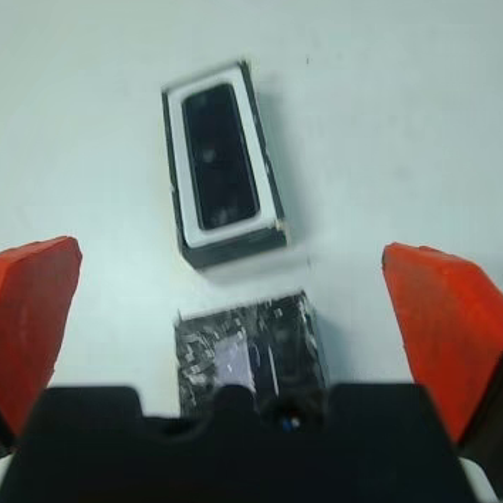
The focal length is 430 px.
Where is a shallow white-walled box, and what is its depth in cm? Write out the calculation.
Location: (223, 182)
Endpoints: (171, 176), (265, 154)
Size in pixels = sqrt((265 - 171)**2 + (176 - 154)**2) = 97 px
Physical size ~ 5.1 cm
Depth = focal length * physical size / size in pixels = 430 * 5.1 / 97 = 22.6 cm
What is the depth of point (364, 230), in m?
0.208
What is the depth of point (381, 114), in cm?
23.0
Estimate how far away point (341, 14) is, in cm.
27.0
